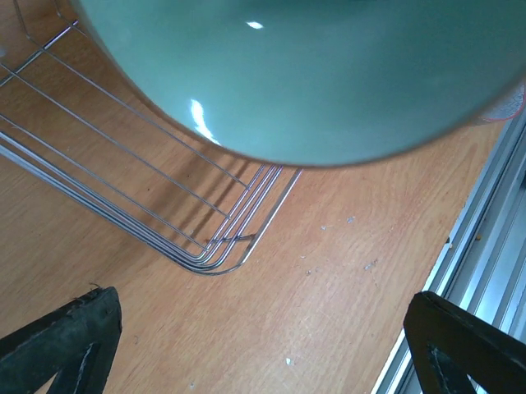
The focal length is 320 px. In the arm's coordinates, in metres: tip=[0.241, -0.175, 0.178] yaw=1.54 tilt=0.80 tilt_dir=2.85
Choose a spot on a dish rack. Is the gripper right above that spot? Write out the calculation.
Dish rack: pixel (201, 204)
Going straight down, the gripper lands at: (206, 302)
Offset right in the image ≈ -0.010 m
Offset up in the image ≈ 0.079 m
Image right, in the arm's axes = (cos(yaw), sin(yaw)) = (cos(1.54), sin(1.54)) = (0.031, 1.000)
Image up, in the arm's axes = (-sin(yaw), cos(yaw)) = (-1.000, 0.031)
Move = offset right * image right + offset up * image up = -0.010 * (0.031, 1.000) + 0.079 * (-1.000, 0.031) = (-0.079, -0.008) m
Target = tip + move = (0.241, -0.175) + (-0.079, -0.008) = (0.162, -0.183) m
Length of the move = sqrt((-0.079)^2 + (-0.008)^2) = 0.079 m
Lined up (within 0.02 m)? 0.079 >= 0.02, so no
